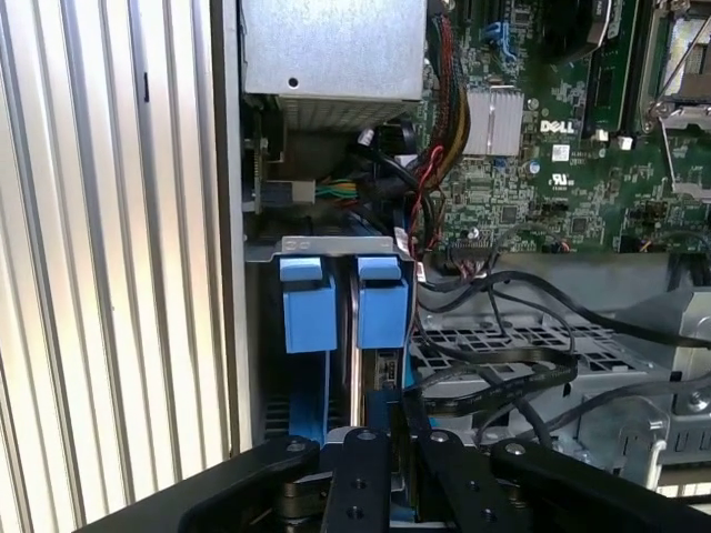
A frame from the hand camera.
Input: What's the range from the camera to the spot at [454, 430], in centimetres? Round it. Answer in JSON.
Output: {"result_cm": 27}
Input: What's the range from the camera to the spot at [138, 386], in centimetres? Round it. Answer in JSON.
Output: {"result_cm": 32}
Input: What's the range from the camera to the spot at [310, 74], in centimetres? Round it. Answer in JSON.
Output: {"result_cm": 15}
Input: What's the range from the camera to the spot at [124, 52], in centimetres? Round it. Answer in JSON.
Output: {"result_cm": 28}
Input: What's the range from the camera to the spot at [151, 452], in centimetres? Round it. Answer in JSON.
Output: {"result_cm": 34}
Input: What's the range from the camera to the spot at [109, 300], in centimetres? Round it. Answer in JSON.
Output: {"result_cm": 31}
